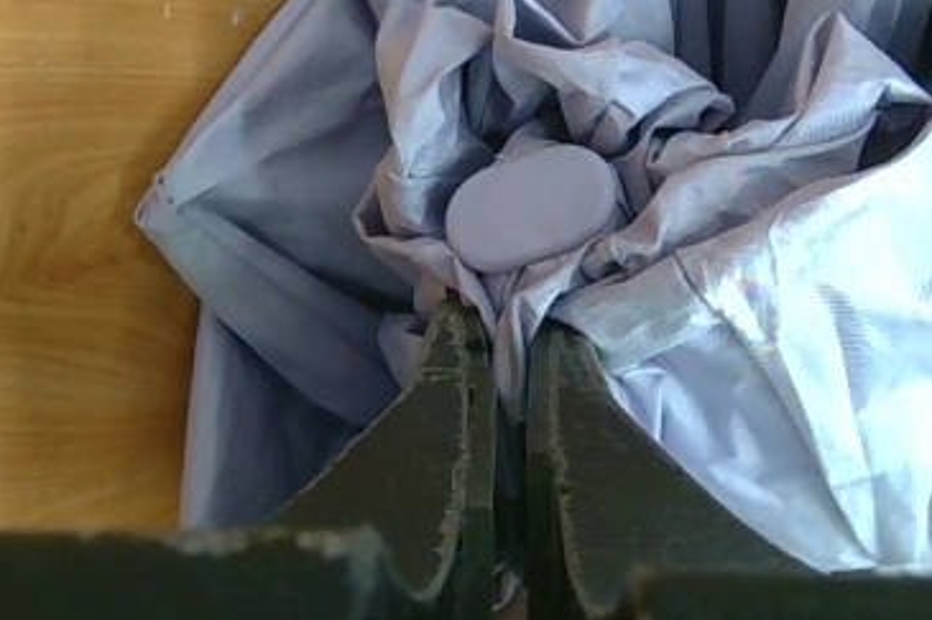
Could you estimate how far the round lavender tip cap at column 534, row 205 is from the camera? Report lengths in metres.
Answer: About 0.141 m from the camera.
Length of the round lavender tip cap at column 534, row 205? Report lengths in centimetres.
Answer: Around 2.3 cm, longest side.
